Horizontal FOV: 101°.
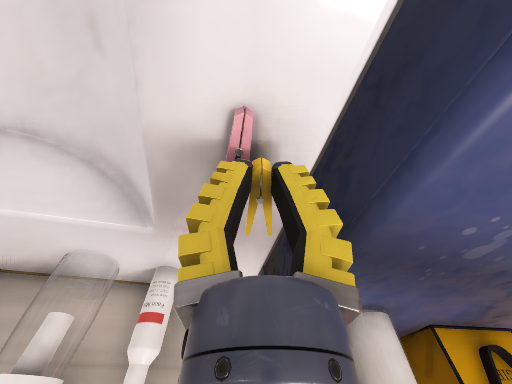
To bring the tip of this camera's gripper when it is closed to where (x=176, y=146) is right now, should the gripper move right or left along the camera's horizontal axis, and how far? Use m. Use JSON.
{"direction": "left", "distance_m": 0.060}

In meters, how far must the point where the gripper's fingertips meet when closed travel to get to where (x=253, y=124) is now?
0.048

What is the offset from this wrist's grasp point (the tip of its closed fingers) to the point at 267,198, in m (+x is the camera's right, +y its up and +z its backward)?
(0.004, -0.005, -0.017)

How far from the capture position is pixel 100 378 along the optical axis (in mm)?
224

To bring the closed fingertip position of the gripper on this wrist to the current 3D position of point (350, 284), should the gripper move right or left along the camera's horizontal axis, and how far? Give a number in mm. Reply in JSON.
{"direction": "right", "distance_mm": 29}

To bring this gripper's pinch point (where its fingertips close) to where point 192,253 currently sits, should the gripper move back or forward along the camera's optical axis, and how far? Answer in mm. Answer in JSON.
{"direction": "back", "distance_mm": 45}

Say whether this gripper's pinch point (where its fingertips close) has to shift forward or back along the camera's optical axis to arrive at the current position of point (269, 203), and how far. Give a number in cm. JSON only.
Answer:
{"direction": "forward", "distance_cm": 2.0}

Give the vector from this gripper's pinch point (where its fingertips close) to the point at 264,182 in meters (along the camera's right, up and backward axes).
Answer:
(0.002, 0.005, -0.007)

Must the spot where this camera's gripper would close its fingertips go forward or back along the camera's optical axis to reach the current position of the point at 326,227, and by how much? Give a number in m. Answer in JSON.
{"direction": "back", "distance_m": 0.031}

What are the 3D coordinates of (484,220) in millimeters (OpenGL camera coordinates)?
(209, -26, -195)

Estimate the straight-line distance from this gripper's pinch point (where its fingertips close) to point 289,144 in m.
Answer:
0.049

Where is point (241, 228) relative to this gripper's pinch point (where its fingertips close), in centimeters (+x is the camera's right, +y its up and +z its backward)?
(-1.8, -3.8, -9.5)

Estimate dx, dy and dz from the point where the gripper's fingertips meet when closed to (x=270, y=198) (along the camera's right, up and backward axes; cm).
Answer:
(0.6, -0.5, -1.7)

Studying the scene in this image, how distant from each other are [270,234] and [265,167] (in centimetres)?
6.3

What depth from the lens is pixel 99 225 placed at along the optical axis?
0.212 m

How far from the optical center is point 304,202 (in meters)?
0.102

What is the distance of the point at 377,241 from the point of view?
217 mm

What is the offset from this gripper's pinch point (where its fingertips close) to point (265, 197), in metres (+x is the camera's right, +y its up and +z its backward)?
(0.003, -0.004, -0.016)
